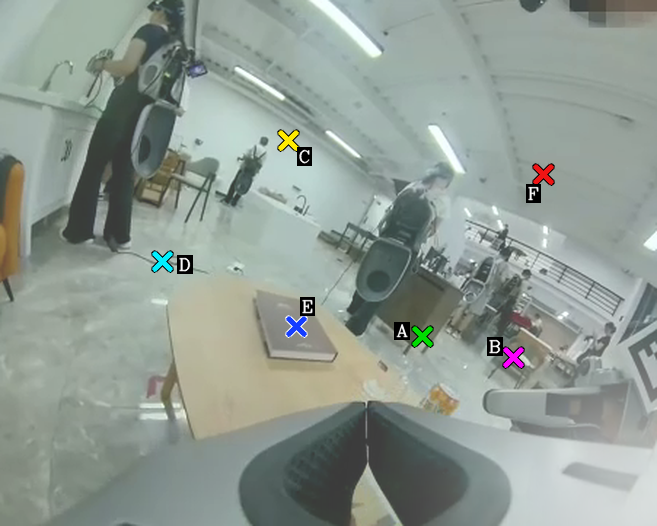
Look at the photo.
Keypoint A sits 1.84m from the camera.
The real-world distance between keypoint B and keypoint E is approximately 3.30m.
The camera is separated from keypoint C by 5.07m.
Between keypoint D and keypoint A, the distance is 2.27m.
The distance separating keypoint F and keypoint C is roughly 5.15m.
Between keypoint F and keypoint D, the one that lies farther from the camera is keypoint F.
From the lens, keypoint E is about 0.53m away.
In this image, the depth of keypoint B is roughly 2.21m.
